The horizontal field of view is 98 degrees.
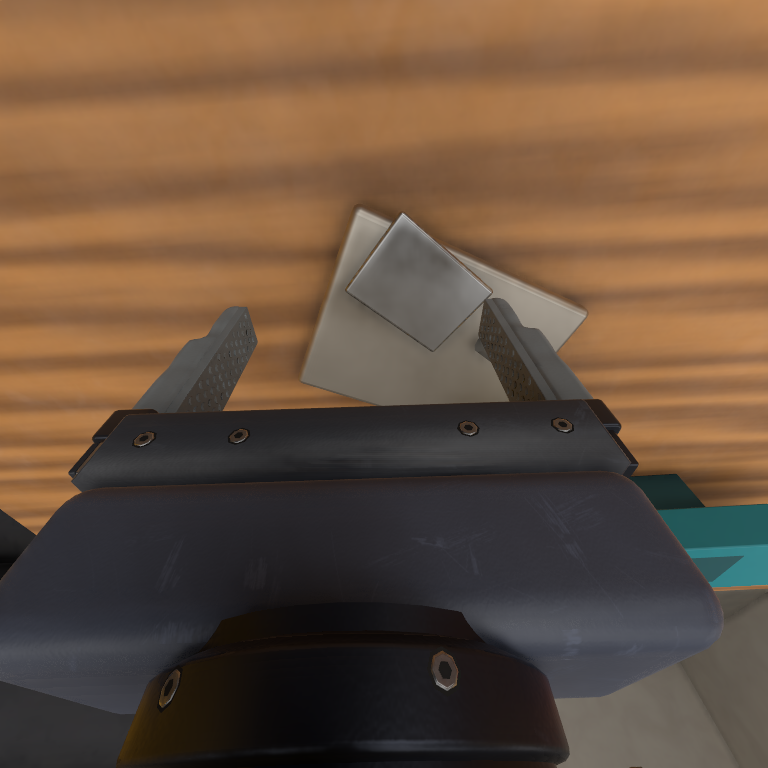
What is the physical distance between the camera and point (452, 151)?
18.7 cm

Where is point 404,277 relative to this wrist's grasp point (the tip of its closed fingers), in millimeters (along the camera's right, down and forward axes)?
(21, -37, 49)

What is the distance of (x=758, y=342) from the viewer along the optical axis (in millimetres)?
268

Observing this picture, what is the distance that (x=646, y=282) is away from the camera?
236 millimetres

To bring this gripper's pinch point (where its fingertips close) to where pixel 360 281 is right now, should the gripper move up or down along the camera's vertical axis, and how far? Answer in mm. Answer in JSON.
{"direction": "up", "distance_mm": 35}

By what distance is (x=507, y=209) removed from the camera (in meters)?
0.205

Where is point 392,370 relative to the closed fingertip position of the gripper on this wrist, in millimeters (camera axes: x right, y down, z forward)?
(15, 20, 99)

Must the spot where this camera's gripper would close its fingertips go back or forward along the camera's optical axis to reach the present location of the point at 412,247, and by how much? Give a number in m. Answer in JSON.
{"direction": "forward", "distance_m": 0.038}

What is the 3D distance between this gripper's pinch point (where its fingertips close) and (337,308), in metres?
0.074

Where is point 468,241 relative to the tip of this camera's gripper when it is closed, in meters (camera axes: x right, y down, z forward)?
(0.064, -0.063, 0.056)

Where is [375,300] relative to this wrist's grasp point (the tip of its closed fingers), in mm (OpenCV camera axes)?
(3, -25, 58)

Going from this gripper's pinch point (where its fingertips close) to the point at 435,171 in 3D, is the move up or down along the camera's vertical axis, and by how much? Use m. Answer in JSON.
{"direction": "up", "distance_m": 0.093}

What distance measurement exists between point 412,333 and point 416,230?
0.068m

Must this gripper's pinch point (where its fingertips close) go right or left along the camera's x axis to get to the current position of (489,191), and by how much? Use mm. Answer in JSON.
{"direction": "right", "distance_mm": 72}

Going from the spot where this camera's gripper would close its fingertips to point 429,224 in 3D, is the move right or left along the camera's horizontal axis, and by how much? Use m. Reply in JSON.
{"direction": "right", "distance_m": 0.037}

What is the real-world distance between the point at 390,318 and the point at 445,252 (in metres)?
0.055

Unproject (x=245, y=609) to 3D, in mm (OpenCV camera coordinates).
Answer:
(-19, 32, 46)

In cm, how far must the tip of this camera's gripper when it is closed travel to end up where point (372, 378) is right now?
10.7

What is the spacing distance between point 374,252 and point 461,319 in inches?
2.93

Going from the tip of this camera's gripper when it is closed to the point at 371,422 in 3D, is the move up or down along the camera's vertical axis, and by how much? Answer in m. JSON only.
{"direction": "down", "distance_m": 0.039}
